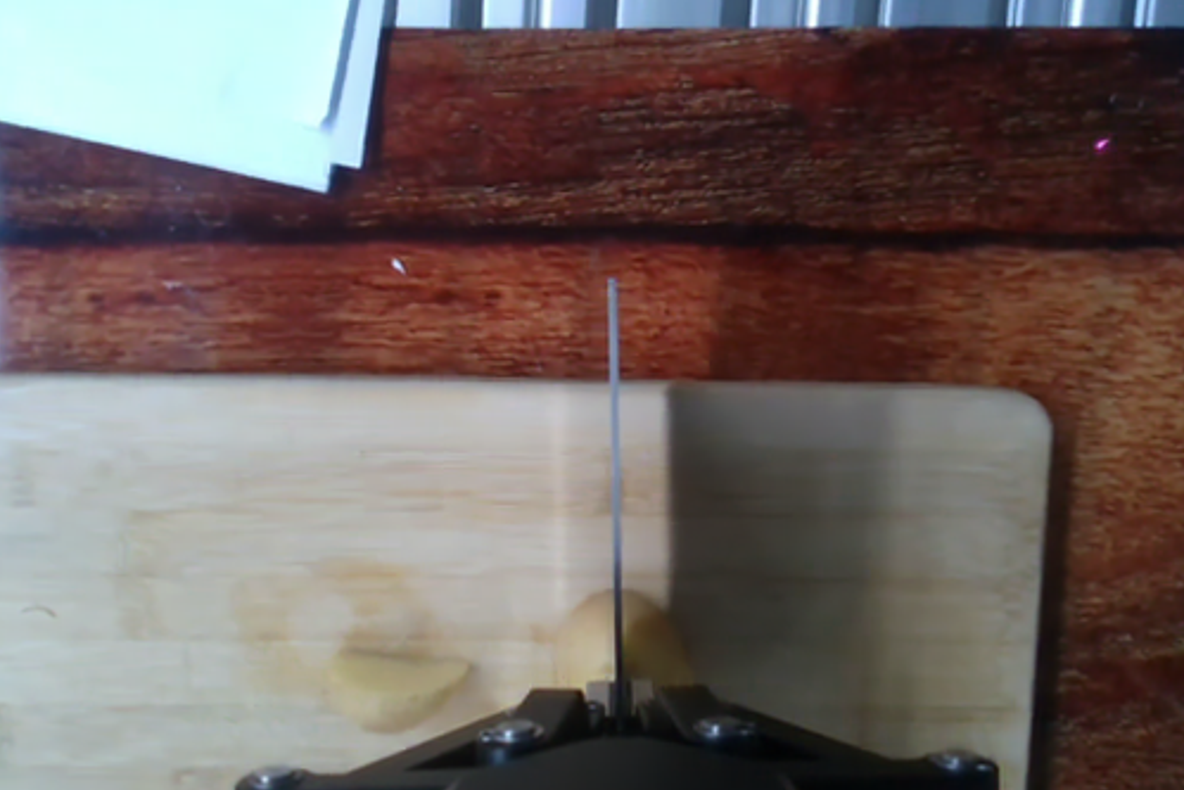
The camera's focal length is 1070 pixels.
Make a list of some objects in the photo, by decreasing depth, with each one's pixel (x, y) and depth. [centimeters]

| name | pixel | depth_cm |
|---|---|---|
| potato piece | [653, 651] | 31.1 |
| potato piece | [378, 691] | 30.6 |

